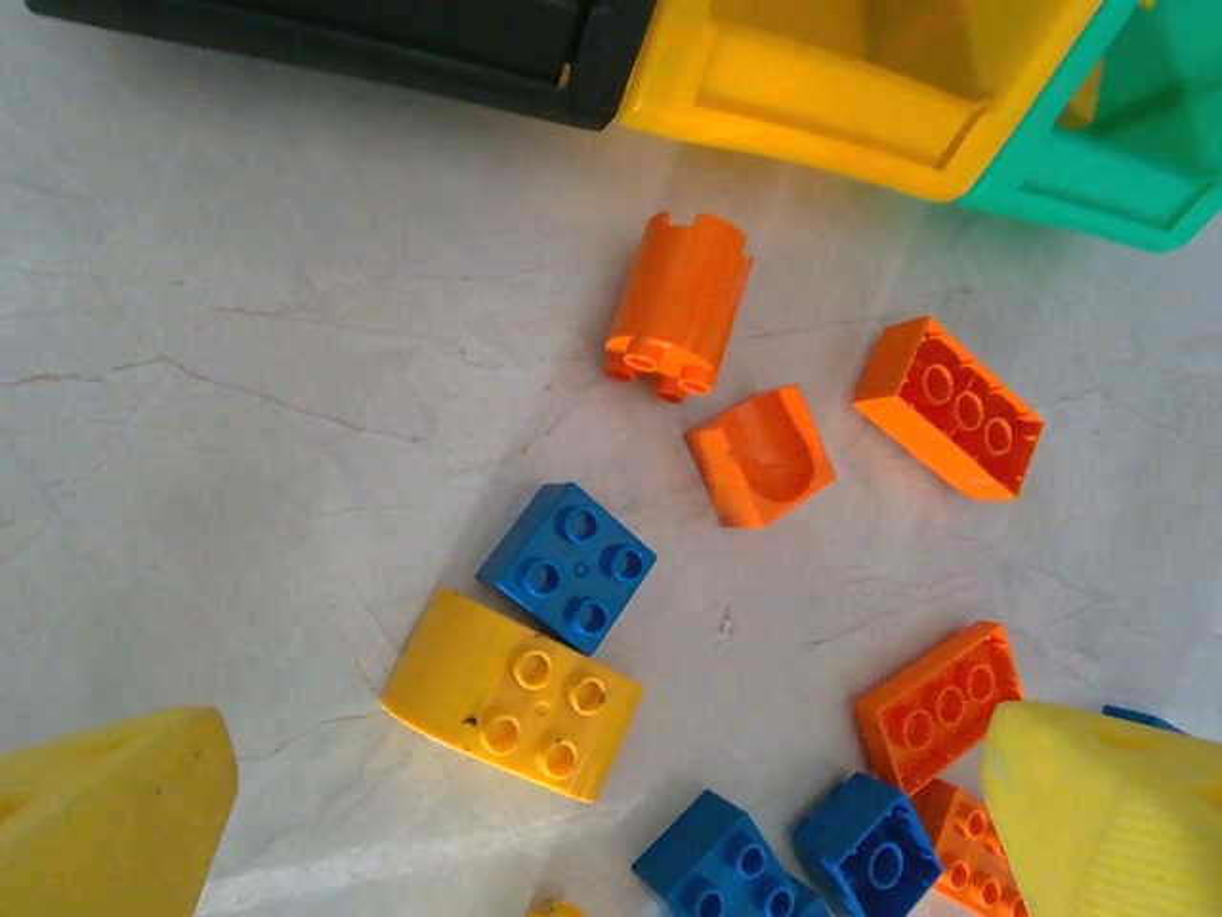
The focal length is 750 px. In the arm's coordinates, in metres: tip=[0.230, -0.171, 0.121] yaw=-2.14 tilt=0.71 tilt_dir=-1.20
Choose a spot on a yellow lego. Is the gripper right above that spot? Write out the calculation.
Yellow lego: at (482, 682)
Going straight down, the gripper lands at: (420, 647)
Offset right in the image: about 0.012 m
Offset up in the image: about -0.008 m
Image right, in the arm's axes = (cos(yaw), sin(yaw)) = (cos(-2.14), sin(-2.14)) = (-0.539, -0.842)
Image up, in the arm's axes = (-sin(yaw), cos(yaw)) = (0.842, -0.539)
Move = offset right * image right + offset up * image up = 0.012 * (-0.539, -0.842) + (-0.008) * (0.842, -0.539) = (-0.013, -0.006) m
Target = tip + move = (0.230, -0.171) + (-0.013, -0.006) = (0.217, -0.177) m
Distance to move = sqrt((-0.013)^2 + (-0.006)^2) = 0.014 m
Lined up (within 0.02 m)? 0.014 < 0.02, so yes
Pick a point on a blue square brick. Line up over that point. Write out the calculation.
Blue square brick: at (711, 864)
Going straight down, the gripper lands at: (420, 647)
Offset right in the image: about 0.075 m
Offset up in the image: about -0.061 m
Image right, in the arm's axes = (cos(yaw), sin(yaw)) = (cos(-2.14), sin(-2.14)) = (-0.539, -0.842)
Image up, in the arm's axes = (-sin(yaw), cos(yaw)) = (0.842, -0.539)
Move = offset right * image right + offset up * image up = 0.075 * (-0.539, -0.842) + (-0.061) * (0.842, -0.539) = (-0.092, -0.030) m
Target = tip + move = (0.230, -0.171) + (-0.092, -0.030) = (0.138, -0.201) m
Distance to move = sqrt((-0.092)^2 + (-0.030)^2) = 0.097 m
Already lined up (within 0.02 m)? 0.097 >= 0.02, so no
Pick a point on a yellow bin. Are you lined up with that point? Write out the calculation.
Yellow bin: at (898, 94)
Going straight down, the gripper lands at: (420, 647)
Offset right in the image: about 0.118 m
Offset up in the image: about 0.146 m
Image right, in the arm's axes = (cos(yaw), sin(yaw)) = (cos(-2.14), sin(-2.14)) = (-0.539, -0.842)
Image up, in the arm's axes = (-sin(yaw), cos(yaw)) = (0.842, -0.539)
Move = offset right * image right + offset up * image up = 0.118 * (-0.539, -0.842) + 0.146 * (0.842, -0.539) = (0.059, -0.178) m
Target = tip + move = (0.230, -0.171) + (0.059, -0.178) = (0.289, -0.349) m
Distance to move = sqrt(0.059^2 + (-0.178)^2) = 0.188 m
Lined up (within 0.02 m)? 0.188 >= 0.02, so no
